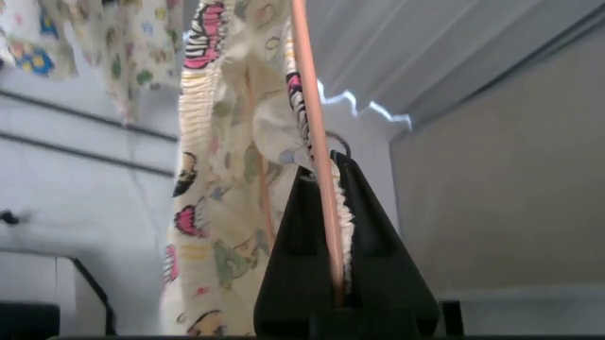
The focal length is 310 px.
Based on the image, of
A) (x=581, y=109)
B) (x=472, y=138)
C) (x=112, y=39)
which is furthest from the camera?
(x=472, y=138)

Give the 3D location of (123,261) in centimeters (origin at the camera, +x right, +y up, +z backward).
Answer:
(-57.2, -29.5, -97.4)

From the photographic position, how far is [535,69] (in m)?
1.169

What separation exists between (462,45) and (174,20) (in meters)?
1.193

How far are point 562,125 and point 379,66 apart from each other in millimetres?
757

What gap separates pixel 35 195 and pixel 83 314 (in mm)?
489

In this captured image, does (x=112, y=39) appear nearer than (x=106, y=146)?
Yes

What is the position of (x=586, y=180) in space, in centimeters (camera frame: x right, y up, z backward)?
(89.1, -3.5, -94.1)

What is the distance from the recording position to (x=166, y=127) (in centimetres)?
120.4

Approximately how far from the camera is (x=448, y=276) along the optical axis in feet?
4.107

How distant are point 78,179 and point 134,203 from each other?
0.190 meters

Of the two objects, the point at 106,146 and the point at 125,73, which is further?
the point at 106,146

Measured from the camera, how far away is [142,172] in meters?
1.104

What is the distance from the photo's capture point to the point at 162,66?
29.66 inches

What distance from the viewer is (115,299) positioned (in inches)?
36.44

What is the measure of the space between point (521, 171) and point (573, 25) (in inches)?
26.01

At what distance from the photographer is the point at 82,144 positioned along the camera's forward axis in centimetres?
105.3

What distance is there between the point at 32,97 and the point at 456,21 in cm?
158.6

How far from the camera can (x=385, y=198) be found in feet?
5.246

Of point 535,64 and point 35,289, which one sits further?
point 535,64

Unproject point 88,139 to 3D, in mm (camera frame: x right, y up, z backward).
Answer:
(-750, 107, -1067)

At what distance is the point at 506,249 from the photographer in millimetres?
1089

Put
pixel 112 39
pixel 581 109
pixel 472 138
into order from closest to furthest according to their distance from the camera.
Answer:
pixel 112 39, pixel 581 109, pixel 472 138
